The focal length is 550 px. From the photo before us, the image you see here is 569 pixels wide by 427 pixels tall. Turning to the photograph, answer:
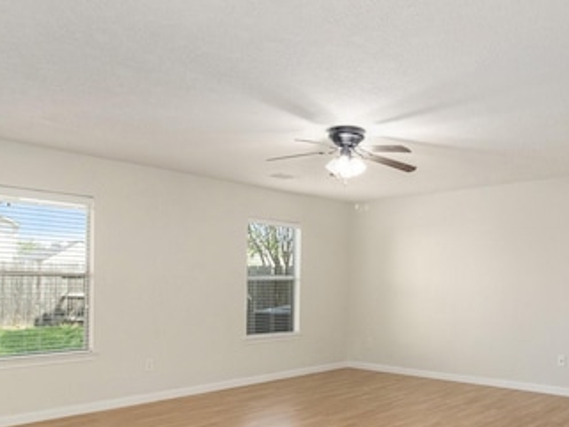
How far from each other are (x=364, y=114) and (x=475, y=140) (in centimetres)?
117

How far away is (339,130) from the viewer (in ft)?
13.7

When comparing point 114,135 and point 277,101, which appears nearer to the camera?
point 277,101

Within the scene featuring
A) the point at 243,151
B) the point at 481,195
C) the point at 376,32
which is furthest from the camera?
the point at 481,195

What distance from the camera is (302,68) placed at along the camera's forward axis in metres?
3.23

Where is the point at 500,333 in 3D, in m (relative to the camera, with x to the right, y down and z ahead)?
(2.55, 1.42, 6.14)

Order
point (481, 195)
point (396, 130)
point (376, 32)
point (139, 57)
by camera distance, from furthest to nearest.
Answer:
1. point (481, 195)
2. point (396, 130)
3. point (139, 57)
4. point (376, 32)

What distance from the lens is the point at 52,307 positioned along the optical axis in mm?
5490

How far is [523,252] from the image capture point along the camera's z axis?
6.05m

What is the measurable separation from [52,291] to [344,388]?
3.18m

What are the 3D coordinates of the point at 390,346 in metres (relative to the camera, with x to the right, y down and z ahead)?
(1.47, 1.84, 7.38)

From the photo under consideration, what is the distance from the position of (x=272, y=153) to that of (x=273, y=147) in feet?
0.69

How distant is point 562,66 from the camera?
2946 millimetres

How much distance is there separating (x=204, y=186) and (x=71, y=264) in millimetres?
1653

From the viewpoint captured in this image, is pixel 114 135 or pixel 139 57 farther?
pixel 114 135

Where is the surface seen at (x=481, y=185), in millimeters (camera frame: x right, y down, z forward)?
(2362, -345, 6437)

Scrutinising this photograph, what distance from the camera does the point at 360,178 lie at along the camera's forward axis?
6231 mm

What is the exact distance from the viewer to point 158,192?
619 centimetres

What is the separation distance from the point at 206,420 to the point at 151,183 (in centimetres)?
254

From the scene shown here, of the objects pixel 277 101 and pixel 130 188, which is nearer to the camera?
pixel 277 101

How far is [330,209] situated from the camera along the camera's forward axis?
25.9 ft

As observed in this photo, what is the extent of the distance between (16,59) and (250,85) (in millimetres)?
1244

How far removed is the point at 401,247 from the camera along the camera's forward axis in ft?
24.3
